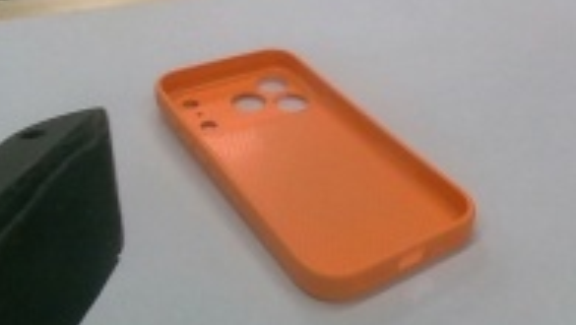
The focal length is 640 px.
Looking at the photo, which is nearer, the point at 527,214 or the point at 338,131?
the point at 527,214

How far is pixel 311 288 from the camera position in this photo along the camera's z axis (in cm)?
21.2

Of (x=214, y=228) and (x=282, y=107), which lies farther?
(x=282, y=107)

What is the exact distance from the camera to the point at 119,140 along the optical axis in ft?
0.941

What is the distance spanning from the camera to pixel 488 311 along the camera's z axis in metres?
0.208

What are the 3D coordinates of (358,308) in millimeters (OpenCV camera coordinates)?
(23, 46, 210)

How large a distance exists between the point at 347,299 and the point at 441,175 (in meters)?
0.067

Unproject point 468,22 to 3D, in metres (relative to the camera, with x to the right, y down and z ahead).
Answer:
(0.118, -0.092, 0.403)

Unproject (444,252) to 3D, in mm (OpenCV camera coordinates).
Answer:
(56, 32, 229)

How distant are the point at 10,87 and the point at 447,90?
0.716 ft

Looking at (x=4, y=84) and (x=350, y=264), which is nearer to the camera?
(x=350, y=264)

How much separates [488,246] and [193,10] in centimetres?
25.2

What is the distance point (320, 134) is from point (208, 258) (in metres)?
0.086

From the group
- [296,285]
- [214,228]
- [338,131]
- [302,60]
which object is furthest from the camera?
[302,60]

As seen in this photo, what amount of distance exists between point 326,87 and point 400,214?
0.280ft

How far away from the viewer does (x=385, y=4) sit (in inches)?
16.72

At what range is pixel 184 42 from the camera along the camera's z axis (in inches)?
14.48

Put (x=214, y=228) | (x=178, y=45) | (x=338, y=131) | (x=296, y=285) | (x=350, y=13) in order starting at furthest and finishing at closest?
1. (x=350, y=13)
2. (x=178, y=45)
3. (x=338, y=131)
4. (x=214, y=228)
5. (x=296, y=285)

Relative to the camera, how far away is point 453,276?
221 millimetres

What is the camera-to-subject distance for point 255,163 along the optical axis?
271mm

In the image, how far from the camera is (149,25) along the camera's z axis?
0.384 m

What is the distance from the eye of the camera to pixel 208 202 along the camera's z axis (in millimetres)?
253

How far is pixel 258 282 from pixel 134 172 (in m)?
0.079
